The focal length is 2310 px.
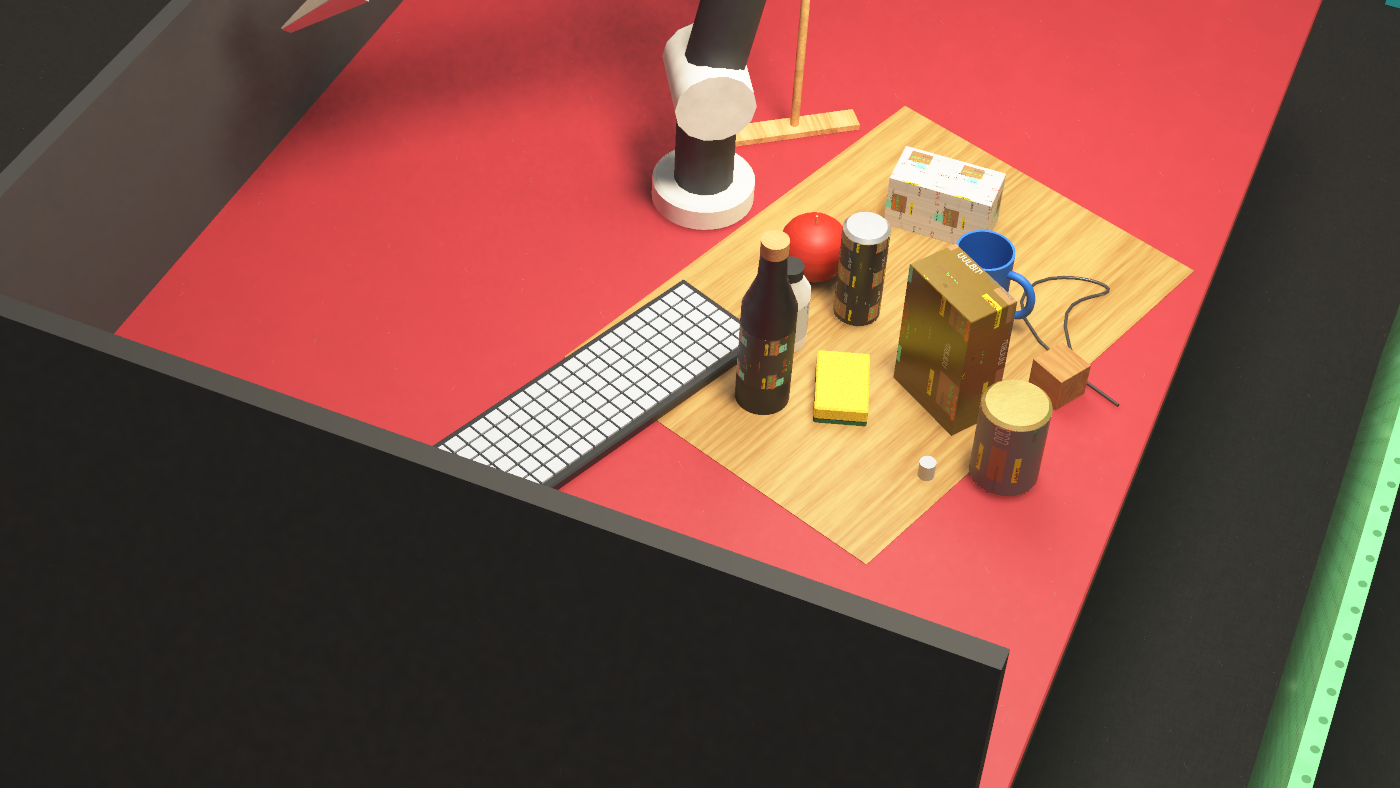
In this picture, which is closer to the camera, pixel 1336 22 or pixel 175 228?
pixel 175 228

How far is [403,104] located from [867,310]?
66.7 centimetres

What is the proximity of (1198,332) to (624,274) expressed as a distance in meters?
1.435

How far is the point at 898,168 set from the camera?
2697 mm

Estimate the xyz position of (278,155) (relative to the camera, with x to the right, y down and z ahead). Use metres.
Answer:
(-0.507, -0.287, 2.782)

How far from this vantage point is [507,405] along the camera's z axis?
2488 mm

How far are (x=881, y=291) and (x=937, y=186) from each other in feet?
0.552

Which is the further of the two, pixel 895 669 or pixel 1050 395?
pixel 1050 395

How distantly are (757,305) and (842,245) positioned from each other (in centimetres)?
18.1

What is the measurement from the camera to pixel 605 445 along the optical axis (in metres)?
2.458

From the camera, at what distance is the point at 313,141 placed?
9.193 ft

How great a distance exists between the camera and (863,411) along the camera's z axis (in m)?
2.495

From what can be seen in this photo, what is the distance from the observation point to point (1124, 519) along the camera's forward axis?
3.492 m

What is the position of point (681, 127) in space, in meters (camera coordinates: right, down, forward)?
(-0.021, -0.301, 2.610)

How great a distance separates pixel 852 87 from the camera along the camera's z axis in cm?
291.6

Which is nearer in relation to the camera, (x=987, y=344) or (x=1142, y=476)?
(x=987, y=344)

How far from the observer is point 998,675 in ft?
5.253
